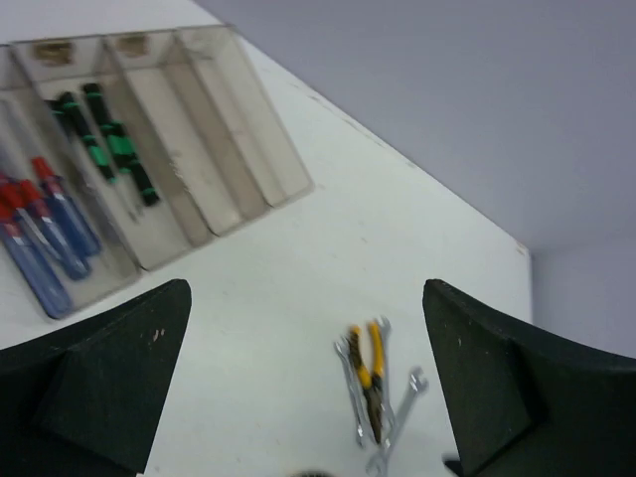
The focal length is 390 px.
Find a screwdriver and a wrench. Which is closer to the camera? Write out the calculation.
Screwdriver: at (113, 131), depth ≈ 40.4 cm
Wrench: at (363, 427), depth ≈ 52.0 cm
Depths: 40.4 < 52.0
Closer to the camera: screwdriver
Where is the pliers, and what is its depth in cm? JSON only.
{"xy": [370, 380], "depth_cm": 53.3}
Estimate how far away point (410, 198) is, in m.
0.714
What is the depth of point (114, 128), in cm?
40.7
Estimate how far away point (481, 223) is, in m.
0.852
